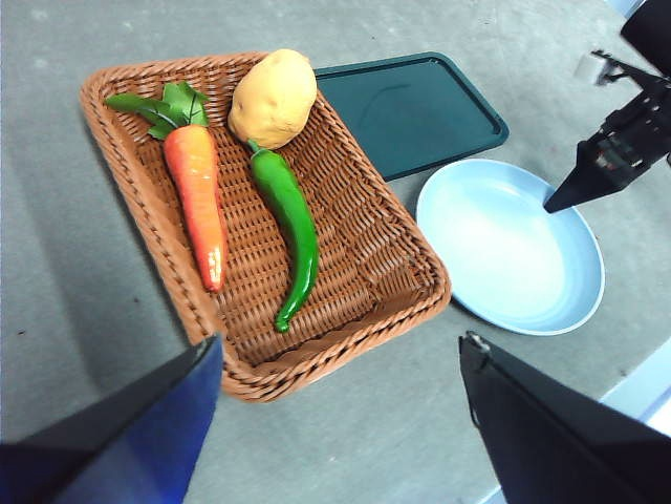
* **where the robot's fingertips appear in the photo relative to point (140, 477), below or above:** above
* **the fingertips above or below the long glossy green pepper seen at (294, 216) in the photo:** below
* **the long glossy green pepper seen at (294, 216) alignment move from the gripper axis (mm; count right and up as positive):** (-41, -37)
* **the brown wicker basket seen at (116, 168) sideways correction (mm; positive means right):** -158
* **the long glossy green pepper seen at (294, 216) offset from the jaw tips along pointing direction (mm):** 266
